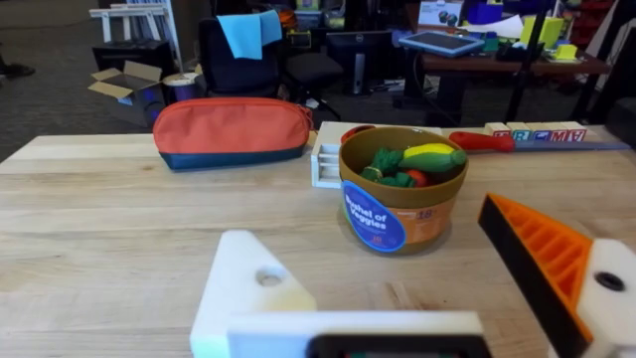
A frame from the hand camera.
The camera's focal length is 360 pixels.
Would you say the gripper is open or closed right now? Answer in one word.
open
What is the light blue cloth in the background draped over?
a dark chair
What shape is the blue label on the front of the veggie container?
oval
From where this photo was taken, how far away is the red pouch at (234, 129), in millimetres? Leave out the unit.
552
Need depth of the bucket at (397, 214) from the camera. Answer in millimetres. Leave out the unit.
358
Depth estimate for the spot at (14, 71), please. Answer in millimetres. Leave out the unit.
4192
